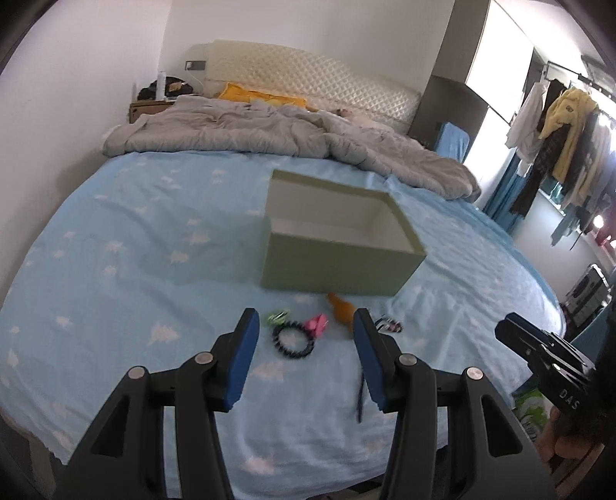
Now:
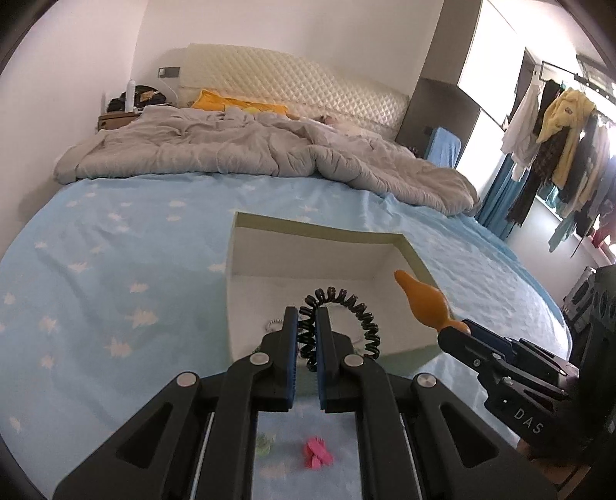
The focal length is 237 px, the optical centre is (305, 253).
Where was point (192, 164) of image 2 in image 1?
[229, 144]
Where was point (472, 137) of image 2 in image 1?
[480, 132]
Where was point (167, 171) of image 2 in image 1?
[208, 148]
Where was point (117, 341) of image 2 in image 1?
[176, 253]
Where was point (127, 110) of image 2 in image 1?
[158, 98]
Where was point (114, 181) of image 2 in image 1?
[162, 154]
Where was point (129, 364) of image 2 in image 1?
[186, 266]
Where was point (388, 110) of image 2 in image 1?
[401, 106]
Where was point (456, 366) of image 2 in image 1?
[435, 301]
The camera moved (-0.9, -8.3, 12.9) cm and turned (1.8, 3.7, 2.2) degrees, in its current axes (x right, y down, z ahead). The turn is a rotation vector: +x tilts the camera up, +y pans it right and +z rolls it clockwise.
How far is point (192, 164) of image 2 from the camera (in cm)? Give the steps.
Match in image 1: (229, 144)
Lens distortion: too large to triangulate
Depth by eye ≈ 50.0 cm
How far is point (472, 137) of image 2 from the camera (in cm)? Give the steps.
Match in image 1: (480, 132)
Lens distortion: too large to triangulate
Depth by eye ≈ 136.2 cm
